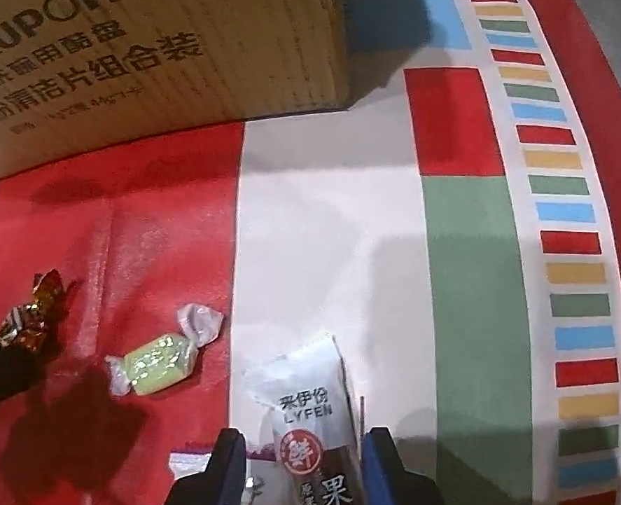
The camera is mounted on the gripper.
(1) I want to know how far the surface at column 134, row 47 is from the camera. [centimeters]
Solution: Estimated at 13.2 cm.
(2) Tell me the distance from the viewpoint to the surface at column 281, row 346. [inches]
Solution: Depth: 5.8 in.
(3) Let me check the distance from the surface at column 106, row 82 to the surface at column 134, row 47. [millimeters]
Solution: About 24 mm.
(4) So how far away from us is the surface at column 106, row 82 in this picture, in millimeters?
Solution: Around 147 mm.
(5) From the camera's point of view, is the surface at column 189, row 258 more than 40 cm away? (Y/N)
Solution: N
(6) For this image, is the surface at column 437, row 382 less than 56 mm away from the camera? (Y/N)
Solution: N
